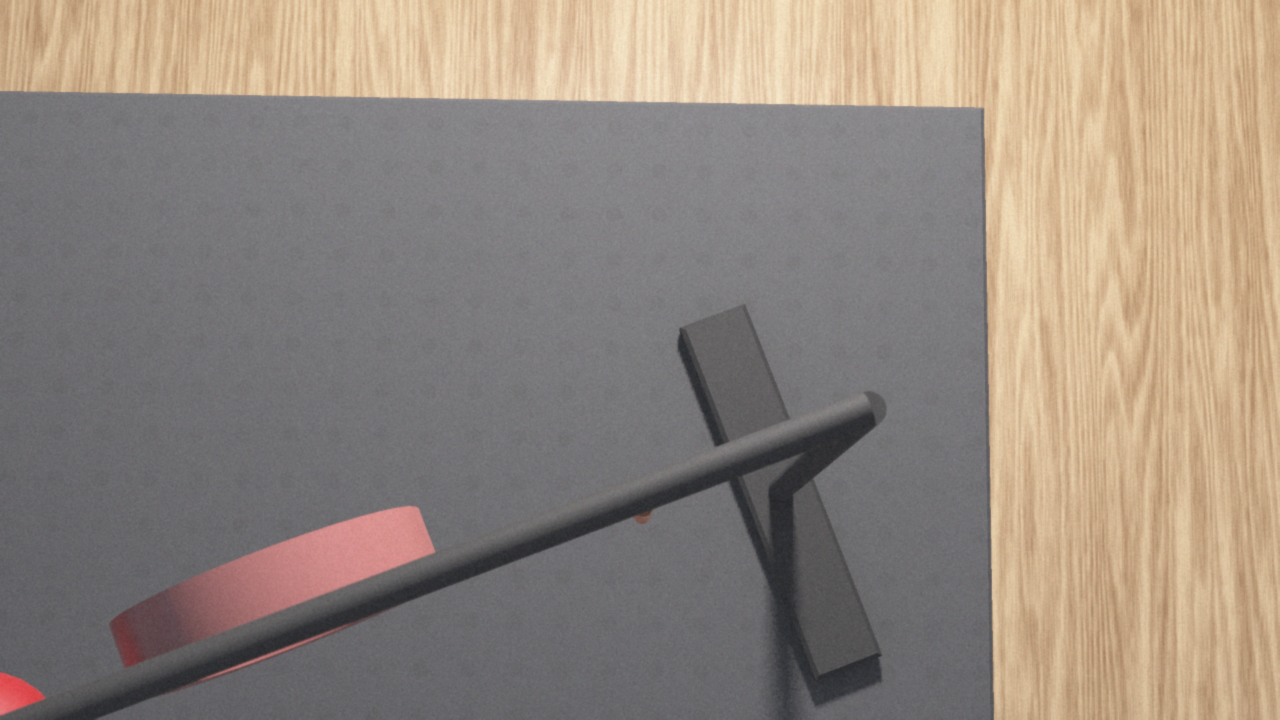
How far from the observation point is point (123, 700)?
54.0cm

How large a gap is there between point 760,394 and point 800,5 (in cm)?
74.4

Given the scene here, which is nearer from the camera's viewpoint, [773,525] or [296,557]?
[296,557]

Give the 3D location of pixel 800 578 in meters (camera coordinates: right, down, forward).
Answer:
(0.067, 0.092, 0.822)

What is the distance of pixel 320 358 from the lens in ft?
2.769

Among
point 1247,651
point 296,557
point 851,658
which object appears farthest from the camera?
point 1247,651

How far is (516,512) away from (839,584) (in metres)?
0.140

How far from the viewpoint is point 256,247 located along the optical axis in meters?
0.851

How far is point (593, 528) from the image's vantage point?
55.2cm

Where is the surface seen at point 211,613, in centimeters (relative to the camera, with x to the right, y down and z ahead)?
(-12.2, 7.2, 55.9)

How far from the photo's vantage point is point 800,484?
0.746m

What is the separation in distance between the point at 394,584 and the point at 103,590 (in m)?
0.325

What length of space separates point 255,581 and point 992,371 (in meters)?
0.992

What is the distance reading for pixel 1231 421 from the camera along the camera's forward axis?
1.474m

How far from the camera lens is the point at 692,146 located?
0.862 meters

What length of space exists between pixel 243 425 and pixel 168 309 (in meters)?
0.061

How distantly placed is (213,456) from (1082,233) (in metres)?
0.849

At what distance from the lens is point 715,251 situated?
855 millimetres

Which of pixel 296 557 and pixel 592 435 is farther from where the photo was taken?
pixel 592 435

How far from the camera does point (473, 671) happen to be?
82.5 cm

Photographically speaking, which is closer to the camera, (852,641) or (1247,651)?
(852,641)

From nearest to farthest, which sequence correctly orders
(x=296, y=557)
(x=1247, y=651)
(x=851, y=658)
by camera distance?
(x=296, y=557) < (x=851, y=658) < (x=1247, y=651)

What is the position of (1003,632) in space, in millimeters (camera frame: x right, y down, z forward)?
(268, 201, 1446)
